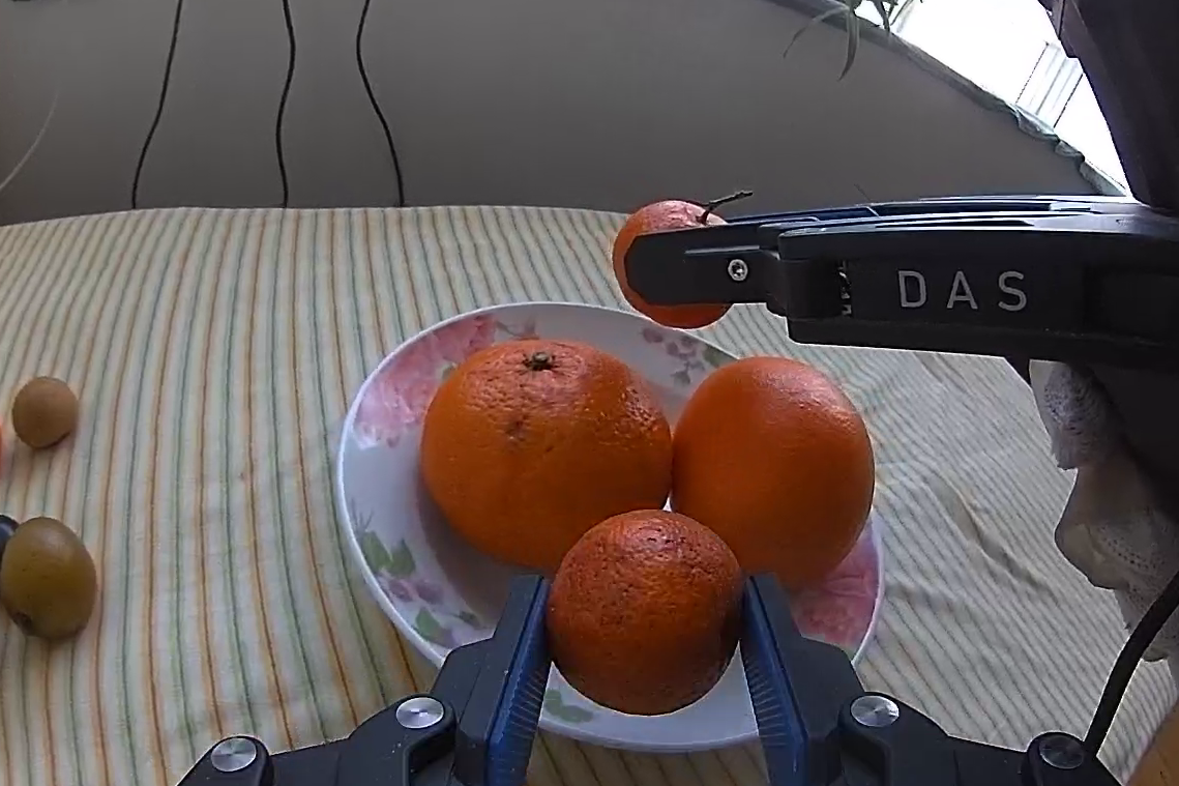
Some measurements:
1. 1.6cm wide hole, the small orange fruit at (645, 597) pass or not
no
2. Farther one, the plate or the small orange fruit at (645, 597)?
plate
